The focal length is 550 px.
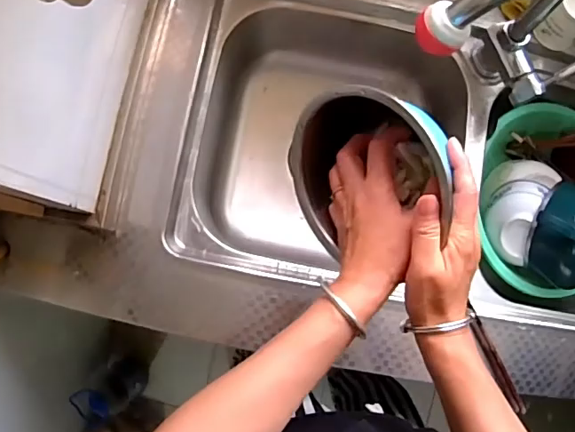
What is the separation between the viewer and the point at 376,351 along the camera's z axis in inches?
24.81

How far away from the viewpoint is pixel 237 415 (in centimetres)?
35.9

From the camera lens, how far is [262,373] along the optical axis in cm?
37.5

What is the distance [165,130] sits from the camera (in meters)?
0.65

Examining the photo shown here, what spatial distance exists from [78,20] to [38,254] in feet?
1.17

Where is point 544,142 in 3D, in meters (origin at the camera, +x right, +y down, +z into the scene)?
(0.413, -0.114, 0.798)

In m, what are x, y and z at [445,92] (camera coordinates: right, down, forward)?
(0.221, -0.168, 0.718)

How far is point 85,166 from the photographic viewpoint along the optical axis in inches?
20.81

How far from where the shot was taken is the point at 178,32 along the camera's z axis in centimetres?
66.3

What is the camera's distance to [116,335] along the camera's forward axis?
1.31 m

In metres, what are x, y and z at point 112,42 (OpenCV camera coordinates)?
(-0.182, -0.184, 0.536)

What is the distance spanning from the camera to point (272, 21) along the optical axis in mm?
712

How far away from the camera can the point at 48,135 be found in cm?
46.8
